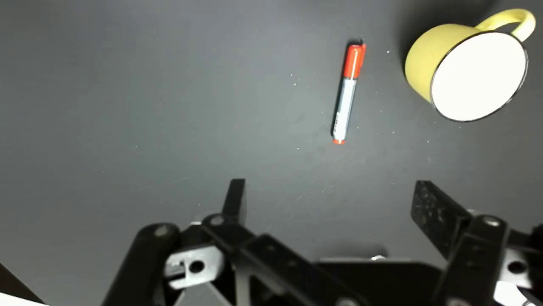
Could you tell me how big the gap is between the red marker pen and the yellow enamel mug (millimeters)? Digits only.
51

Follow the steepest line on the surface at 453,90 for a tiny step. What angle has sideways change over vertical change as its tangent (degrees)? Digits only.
89

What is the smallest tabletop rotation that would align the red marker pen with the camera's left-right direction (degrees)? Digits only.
85

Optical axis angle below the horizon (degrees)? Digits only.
59

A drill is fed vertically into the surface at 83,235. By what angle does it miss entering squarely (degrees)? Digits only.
0

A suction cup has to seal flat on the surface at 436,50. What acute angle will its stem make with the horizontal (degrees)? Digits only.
5

